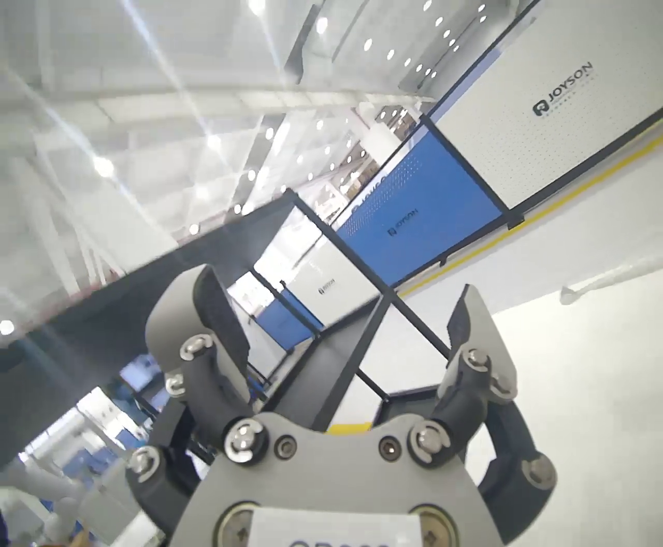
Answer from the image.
[request] Estimate the camera's range to the point at 541,75. Answer in centimetres. Answer in a sentence.
[reply] Its depth is about 146.6 cm.
[request] Give me the range from the camera to the point at 401,510. Answer in centimetres. Tell me briefly.
[reply] About 5.1 cm.
[request] Work out whether the point at 466,203 or the point at 564,386 is the more distant one. Tell me briefly.
[reply] Looks like the point at 466,203.
[request] Distance from camera to the point at 411,398 minus distance to the point at 218,240: what is it? Answer in centimetres. Answer in a sentence.
[reply] My estimate is 35.2 cm.
[request] From the camera's point of view, is the point at 410,284 more than 500 cm away? True or false?
[reply] false
[request] Give the 3D distance separating the point at 466,203 and the point at 401,510. Answer in centimetres. Tell me briefly.
[reply] Estimated: 242.5 cm.
[request] How much is the distance from the point at 410,284 to the point at 564,386? Answer in centimetres. Tell me briefly.
[reply] About 265.1 cm apart.
